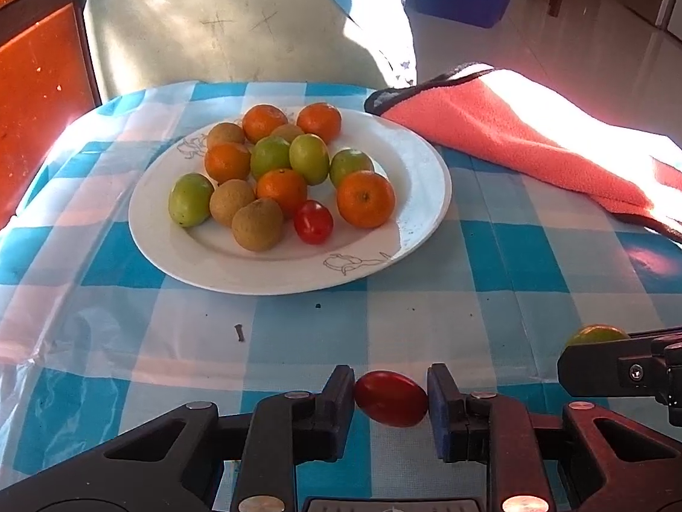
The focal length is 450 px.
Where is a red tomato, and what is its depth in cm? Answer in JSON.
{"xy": [385, 396], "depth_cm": 13.8}
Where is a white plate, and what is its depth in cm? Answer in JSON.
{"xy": [204, 256], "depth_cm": 22.4}
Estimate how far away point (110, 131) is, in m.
0.334
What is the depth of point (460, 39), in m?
1.457
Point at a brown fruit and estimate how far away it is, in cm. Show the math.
Position in the image: (235, 194)
Opposite edges: (213, 218), (246, 181)
Apparent size = √((246 - 213)² + (218 - 181)²) = 50 px
Actual size ≈ 2.8 cm
Depth = focal length · actual size / apparent size = 450 · 2.8 / 50 = 25.2 cm
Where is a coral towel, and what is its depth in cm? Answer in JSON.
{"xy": [492, 115], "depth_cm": 33.3}
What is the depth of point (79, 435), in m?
0.156
